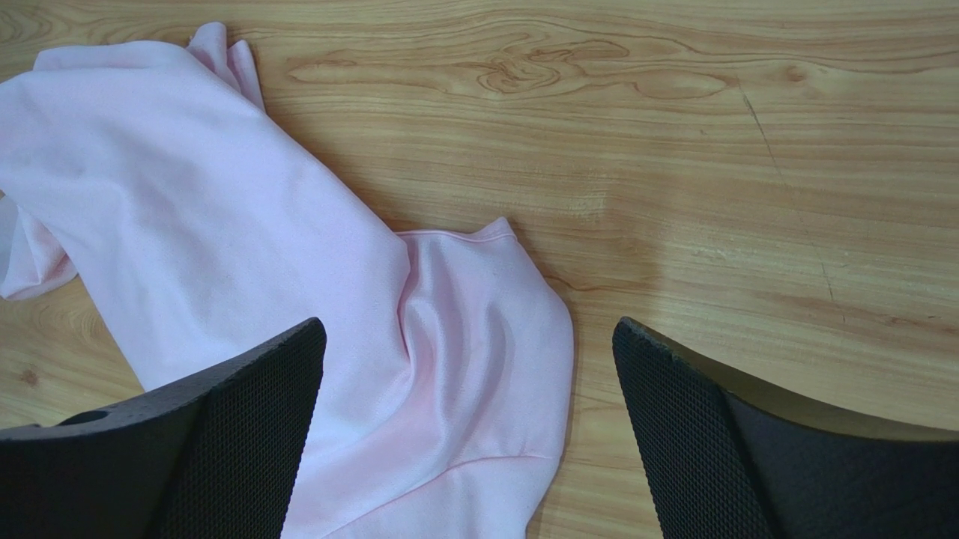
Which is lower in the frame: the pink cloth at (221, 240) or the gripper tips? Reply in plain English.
In the frame, the gripper tips appear lower than the pink cloth at (221, 240).
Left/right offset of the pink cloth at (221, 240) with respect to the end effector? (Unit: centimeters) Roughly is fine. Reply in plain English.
The side offset from the fingertips to the pink cloth at (221, 240) works out to 15cm to the left.
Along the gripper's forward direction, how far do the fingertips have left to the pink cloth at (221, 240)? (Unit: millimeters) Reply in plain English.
The remaining forward travel before the fingers are even with the pink cloth at (221, 240) is 108mm.
